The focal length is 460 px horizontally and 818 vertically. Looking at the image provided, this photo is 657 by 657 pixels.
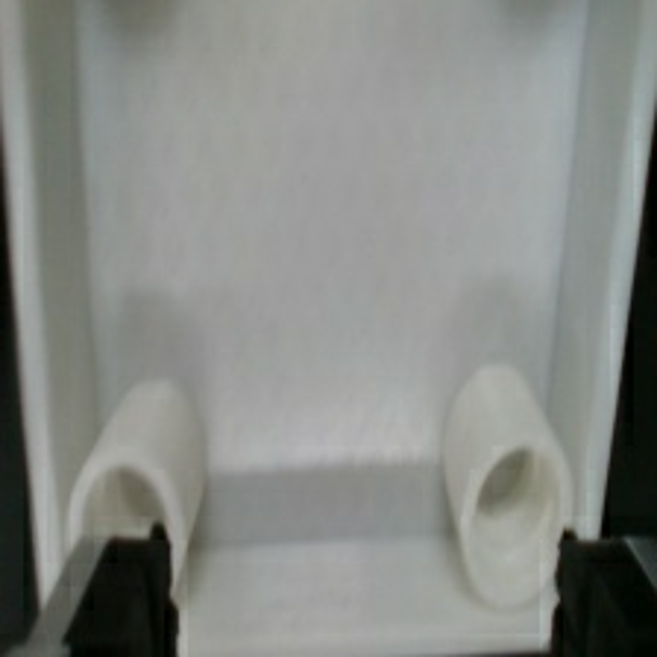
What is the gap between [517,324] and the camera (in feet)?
0.50

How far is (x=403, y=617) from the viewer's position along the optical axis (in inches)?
5.38

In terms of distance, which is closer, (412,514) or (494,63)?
(494,63)

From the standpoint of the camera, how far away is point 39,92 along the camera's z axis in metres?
0.12

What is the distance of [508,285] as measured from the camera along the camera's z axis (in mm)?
151

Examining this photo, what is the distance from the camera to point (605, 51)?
133mm

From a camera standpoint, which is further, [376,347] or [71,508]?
[376,347]

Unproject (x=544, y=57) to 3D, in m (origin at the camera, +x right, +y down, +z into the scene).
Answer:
(0.063, -0.045, 0.139)

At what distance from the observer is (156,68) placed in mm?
135

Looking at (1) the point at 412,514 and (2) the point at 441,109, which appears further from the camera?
(1) the point at 412,514

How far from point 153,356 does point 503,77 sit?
0.12 metres

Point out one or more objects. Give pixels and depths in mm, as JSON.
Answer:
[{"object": "tabletop", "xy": [324, 236], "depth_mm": 145}]

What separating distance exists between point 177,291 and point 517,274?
0.11 m

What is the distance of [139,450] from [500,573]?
10.5 centimetres

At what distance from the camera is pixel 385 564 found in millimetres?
151

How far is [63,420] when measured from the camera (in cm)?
12.9

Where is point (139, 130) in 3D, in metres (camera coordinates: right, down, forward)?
(-0.057, -0.032, 0.138)

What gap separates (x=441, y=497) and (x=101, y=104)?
12.9cm
